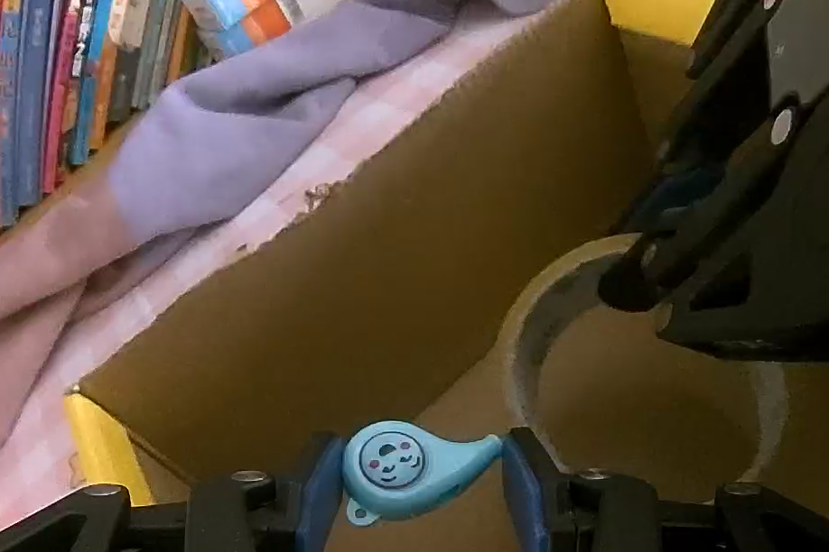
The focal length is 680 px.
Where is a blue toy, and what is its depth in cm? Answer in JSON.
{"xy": [403, 473], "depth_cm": 14.6}
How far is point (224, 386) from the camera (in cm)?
21.5
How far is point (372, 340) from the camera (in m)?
0.24
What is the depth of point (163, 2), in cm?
50.1
